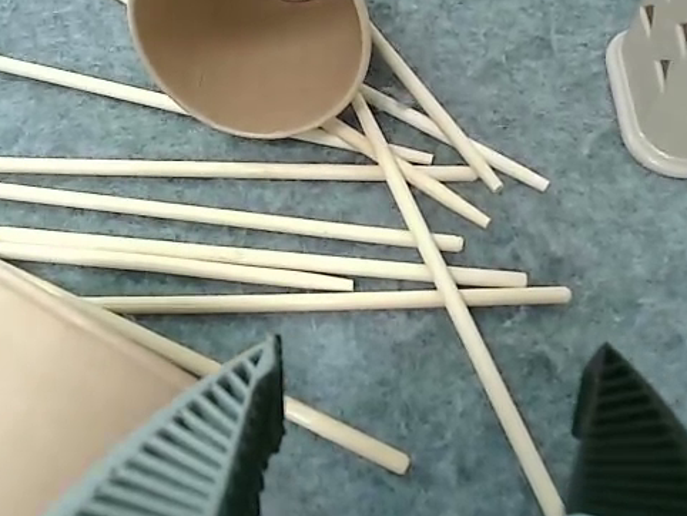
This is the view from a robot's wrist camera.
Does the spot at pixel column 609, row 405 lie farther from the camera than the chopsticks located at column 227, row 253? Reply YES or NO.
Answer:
NO.
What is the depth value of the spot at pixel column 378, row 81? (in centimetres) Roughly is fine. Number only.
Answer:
25
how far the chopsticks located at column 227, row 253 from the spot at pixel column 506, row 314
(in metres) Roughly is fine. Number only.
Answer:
0.09
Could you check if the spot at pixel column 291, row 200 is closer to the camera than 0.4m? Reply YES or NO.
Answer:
YES.
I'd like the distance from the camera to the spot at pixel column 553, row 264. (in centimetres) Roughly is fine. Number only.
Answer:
21
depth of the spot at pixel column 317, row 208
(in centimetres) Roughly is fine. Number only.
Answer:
22
